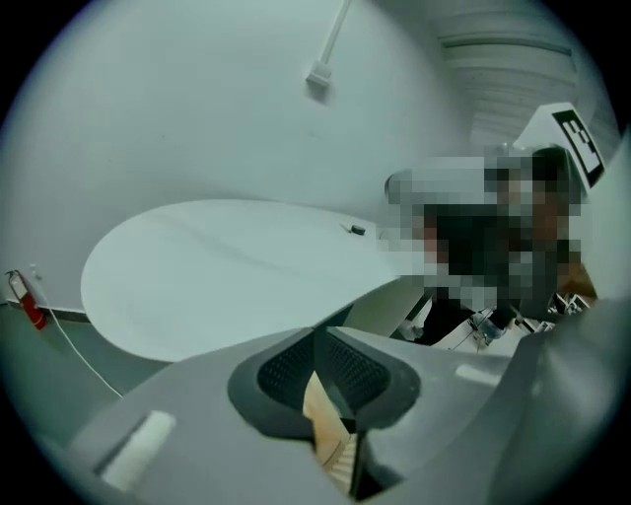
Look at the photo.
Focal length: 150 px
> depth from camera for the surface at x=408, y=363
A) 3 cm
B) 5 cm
B
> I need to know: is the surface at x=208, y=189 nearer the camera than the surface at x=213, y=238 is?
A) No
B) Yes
A
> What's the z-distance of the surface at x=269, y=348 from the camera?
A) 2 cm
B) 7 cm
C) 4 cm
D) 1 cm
B
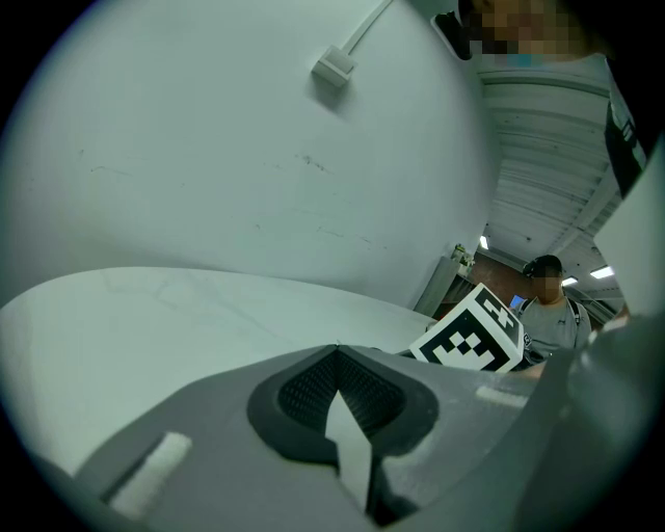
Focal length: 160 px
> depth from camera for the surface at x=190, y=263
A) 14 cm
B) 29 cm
B
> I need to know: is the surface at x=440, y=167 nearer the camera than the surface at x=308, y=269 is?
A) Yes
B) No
B
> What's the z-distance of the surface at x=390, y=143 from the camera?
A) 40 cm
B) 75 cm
A
